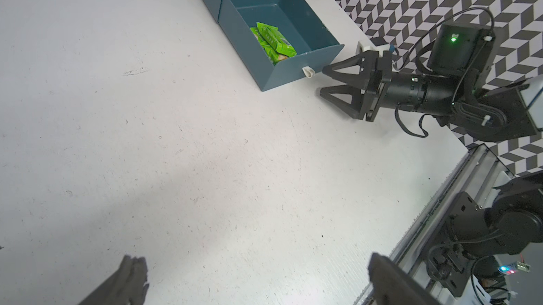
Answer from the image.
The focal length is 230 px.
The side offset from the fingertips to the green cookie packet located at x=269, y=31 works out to 5.0cm right.
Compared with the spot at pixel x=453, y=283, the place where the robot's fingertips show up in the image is higher.
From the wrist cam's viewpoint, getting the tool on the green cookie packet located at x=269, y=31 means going up.
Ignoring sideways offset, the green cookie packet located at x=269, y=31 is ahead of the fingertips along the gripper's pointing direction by 43.8cm.
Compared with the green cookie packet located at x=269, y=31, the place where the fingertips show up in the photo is lower.
